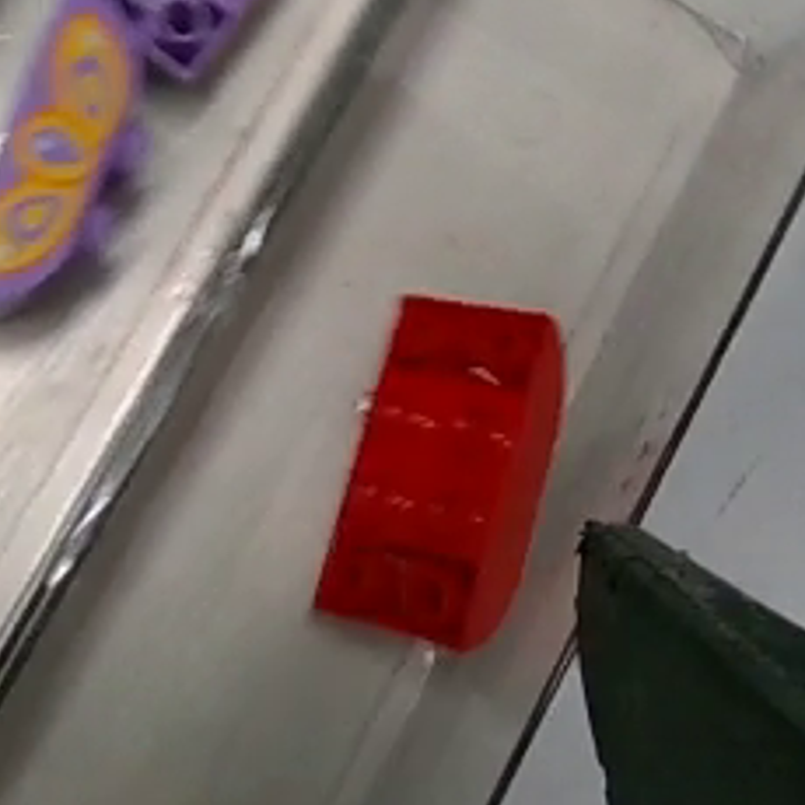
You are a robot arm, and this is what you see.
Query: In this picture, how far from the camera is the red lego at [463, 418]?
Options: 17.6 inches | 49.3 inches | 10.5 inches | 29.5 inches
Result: 10.5 inches
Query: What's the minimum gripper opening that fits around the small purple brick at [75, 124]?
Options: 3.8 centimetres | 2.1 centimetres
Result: 2.1 centimetres
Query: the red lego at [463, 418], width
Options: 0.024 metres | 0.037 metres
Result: 0.037 metres
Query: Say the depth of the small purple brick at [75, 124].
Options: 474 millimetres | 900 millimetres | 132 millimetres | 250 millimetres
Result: 250 millimetres
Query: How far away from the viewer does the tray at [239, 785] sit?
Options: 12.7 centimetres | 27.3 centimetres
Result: 27.3 centimetres
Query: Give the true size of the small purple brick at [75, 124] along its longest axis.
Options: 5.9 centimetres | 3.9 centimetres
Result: 5.9 centimetres
